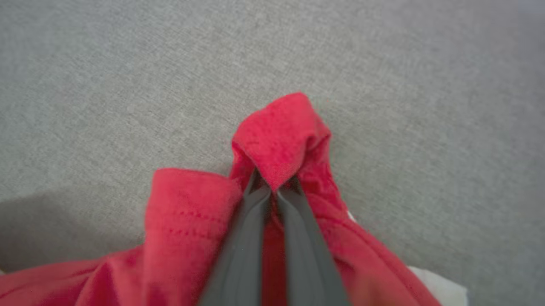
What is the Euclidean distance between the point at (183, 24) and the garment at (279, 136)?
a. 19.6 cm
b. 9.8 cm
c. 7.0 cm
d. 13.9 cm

b

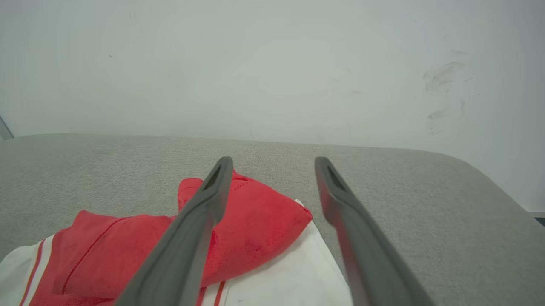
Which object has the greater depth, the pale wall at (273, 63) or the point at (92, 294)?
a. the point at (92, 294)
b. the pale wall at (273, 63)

b

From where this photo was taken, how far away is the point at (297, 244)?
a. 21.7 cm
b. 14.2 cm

a

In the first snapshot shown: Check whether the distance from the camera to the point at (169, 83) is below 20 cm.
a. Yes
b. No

a

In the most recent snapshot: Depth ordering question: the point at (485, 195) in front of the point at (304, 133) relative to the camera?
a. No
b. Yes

b

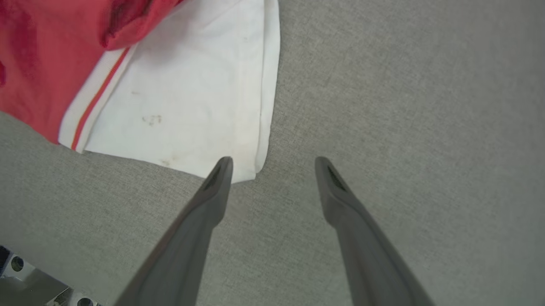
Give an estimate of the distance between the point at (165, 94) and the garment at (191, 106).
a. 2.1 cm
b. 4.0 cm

a

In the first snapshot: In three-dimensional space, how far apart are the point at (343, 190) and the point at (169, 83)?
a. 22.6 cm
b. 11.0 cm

b

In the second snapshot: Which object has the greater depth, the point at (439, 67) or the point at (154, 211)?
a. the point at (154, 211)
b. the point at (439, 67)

b

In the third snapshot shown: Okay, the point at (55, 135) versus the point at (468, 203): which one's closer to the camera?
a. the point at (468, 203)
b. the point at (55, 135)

b

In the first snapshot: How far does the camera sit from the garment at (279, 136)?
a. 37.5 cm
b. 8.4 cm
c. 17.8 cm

b

